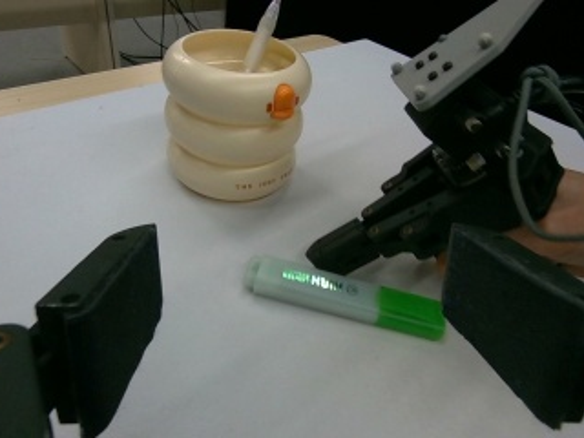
how far the cream ringed pen cup at (238, 114) from the green highlighter at (342, 298) 12.9 cm
How far is it from point (68, 234) over to the grey plate at (458, 48)? 24.9 cm
Next, the distance between point (55, 28) and point (177, 398). 249.0 cm
I want to know how far point (183, 170) is from the camera. 28.5 cm
What distance is the grey plate at (458, 48) from the camera at? 18.7 cm
Is the camera closer to the green highlighter at (342, 298) than to point (214, 64)? True or false? True
How far away does the cream ringed pen cup at (238, 114) sit from the point where this was shot? 24.4 cm
